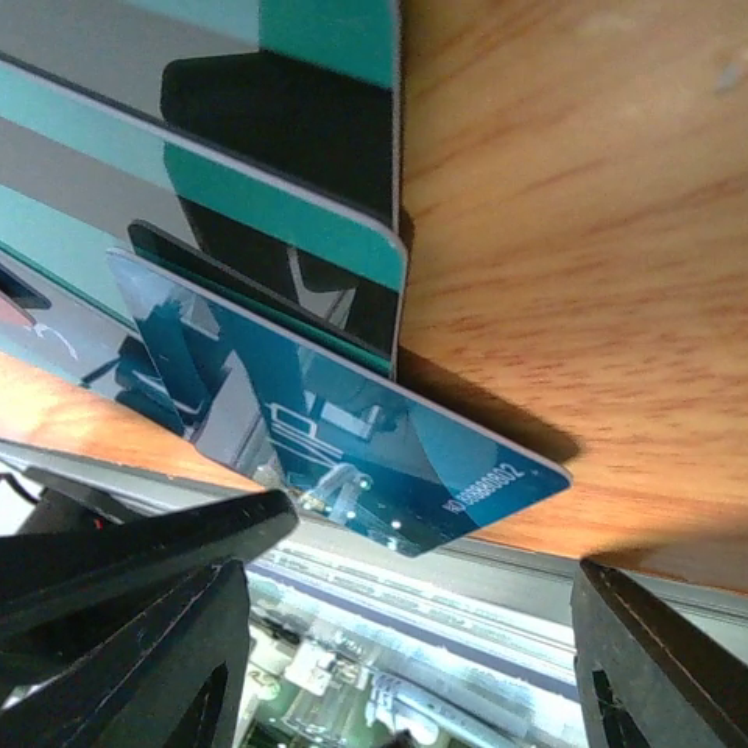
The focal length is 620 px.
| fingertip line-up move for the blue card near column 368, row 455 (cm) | 0.6 to the left and 2.5 up |
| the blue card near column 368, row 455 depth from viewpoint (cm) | 8.3 |
